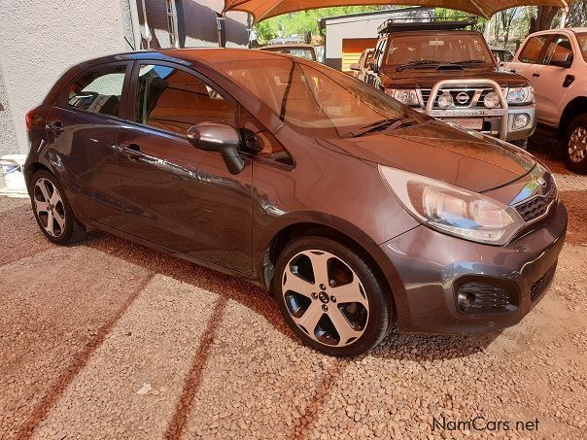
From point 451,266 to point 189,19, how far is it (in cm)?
1218

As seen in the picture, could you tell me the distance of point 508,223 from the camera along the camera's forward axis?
2086mm

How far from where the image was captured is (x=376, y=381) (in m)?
2.28

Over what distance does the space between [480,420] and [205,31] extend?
560 inches

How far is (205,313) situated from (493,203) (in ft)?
5.91

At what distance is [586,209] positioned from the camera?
14.9 feet

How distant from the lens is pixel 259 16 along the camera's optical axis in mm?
15195

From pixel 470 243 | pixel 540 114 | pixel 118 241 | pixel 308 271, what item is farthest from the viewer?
pixel 540 114

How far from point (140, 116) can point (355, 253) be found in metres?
1.76

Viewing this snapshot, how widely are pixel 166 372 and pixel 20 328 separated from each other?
1098 mm

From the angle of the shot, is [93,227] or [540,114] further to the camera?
[540,114]

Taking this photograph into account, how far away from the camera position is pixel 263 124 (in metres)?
2.44

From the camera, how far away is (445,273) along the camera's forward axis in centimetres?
200

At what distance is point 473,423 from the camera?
2.01m

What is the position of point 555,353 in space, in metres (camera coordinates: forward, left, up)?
(2.44, -1.40, -0.71)

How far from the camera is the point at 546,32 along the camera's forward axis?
7234mm

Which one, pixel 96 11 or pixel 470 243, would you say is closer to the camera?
pixel 470 243

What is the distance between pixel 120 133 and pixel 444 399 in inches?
98.9

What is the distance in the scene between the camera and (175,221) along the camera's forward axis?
290cm

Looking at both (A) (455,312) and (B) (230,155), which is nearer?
(A) (455,312)

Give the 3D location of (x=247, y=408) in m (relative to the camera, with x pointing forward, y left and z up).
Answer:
(2.12, 0.21, -0.87)

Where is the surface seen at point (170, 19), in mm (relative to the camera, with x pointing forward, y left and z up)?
(10445, 2812, 4579)

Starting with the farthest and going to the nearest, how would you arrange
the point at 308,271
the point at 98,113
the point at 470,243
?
the point at 98,113 → the point at 308,271 → the point at 470,243
